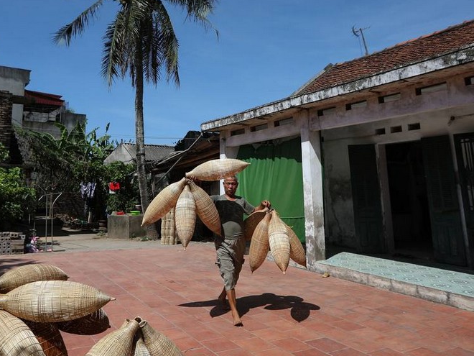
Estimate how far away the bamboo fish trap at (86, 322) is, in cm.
286.7
